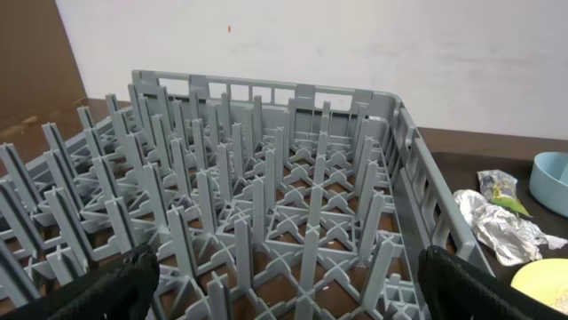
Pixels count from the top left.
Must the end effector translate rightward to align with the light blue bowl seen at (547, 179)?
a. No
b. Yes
b
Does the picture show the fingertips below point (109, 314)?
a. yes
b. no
b
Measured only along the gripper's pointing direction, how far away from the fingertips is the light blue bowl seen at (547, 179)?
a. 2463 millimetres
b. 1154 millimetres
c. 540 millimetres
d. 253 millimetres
d
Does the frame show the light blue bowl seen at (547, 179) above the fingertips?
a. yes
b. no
a
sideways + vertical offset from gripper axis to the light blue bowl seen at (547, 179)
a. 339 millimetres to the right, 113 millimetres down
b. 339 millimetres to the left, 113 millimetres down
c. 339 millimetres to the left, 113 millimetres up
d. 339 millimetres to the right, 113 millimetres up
a
